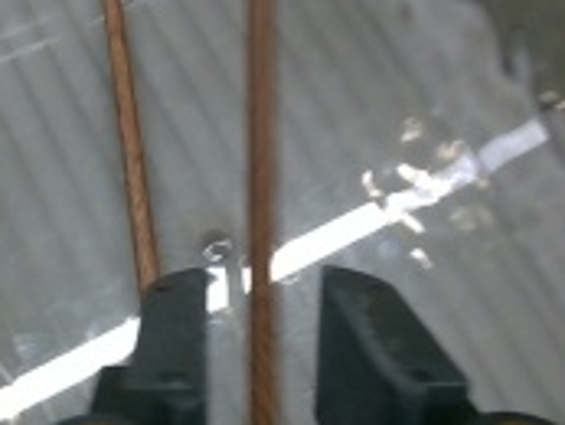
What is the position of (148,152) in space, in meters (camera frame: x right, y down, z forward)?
(-0.037, -0.016, 0.195)

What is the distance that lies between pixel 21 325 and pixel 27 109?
0.062m

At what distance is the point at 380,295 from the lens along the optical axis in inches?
3.86

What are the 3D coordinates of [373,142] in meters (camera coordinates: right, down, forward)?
(0.025, -0.019, 0.203)

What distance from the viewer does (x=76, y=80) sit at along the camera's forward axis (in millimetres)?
201

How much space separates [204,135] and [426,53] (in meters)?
0.065

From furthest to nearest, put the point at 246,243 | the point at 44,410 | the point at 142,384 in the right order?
the point at 246,243, the point at 44,410, the point at 142,384

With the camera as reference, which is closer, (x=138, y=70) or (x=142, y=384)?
(x=142, y=384)

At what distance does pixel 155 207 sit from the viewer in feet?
0.621

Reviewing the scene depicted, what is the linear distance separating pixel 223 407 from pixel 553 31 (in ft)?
0.364

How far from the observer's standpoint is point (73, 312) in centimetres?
17.6

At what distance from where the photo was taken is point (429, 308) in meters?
0.187

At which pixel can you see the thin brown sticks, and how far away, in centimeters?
[262, 210], 19.2 centimeters

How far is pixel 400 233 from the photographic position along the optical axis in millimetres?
194

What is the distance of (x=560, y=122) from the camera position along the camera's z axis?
0.541 ft

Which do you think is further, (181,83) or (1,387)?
(181,83)

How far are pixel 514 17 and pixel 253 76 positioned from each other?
72 millimetres

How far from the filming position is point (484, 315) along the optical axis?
0.618ft
